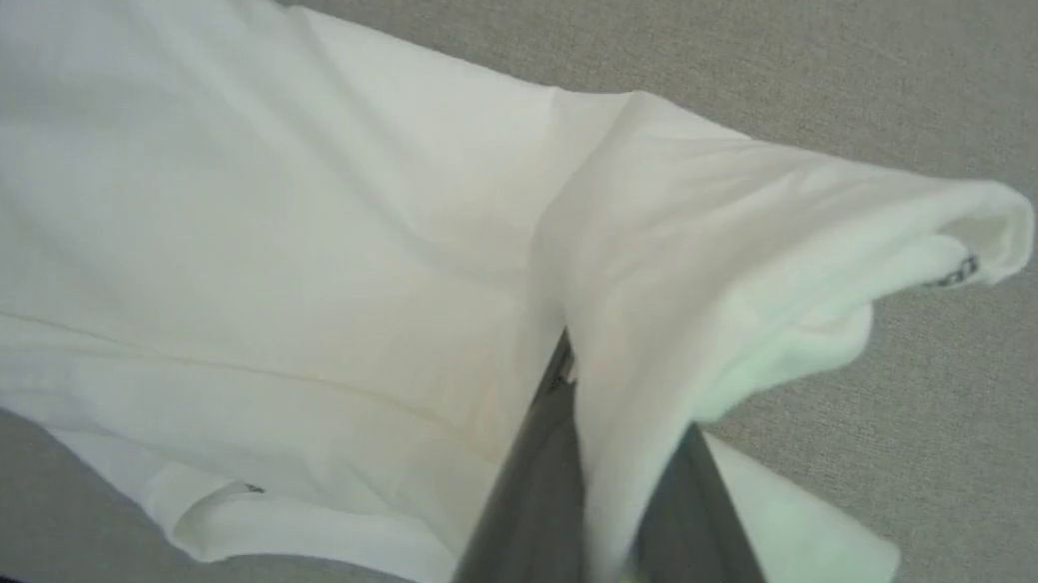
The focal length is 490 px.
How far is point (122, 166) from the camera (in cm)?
16.4
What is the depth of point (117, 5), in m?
0.17
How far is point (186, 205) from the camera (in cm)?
16.8
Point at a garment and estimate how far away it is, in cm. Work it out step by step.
Pixel: (296, 222)
Endpoints: (379, 568), (525, 83)
Span in the image = sqrt((525 - 379)^2 + (568 - 83)^2) = 506 px
Physical span ≈ 18.9 cm
Distance from the camera = focal length * physical span / span in the image = 490 * 18.9 / 506 = 18.3 cm
